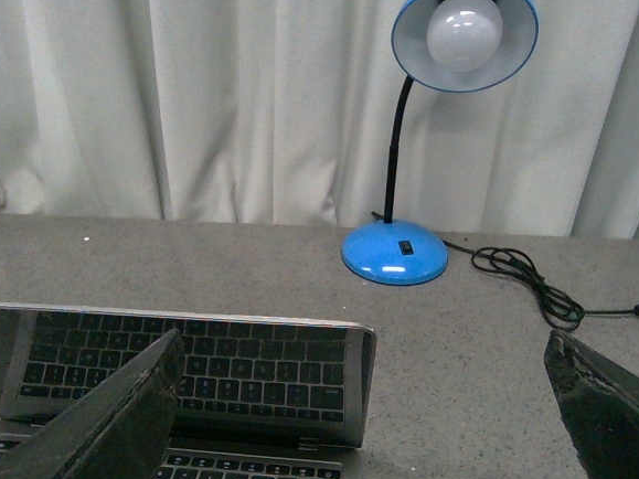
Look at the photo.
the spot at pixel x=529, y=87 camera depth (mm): 555
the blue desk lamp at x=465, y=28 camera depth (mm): 344
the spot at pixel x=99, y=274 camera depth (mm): 560
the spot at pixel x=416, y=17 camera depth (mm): 366
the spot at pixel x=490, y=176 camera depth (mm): 620
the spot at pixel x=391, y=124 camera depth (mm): 580
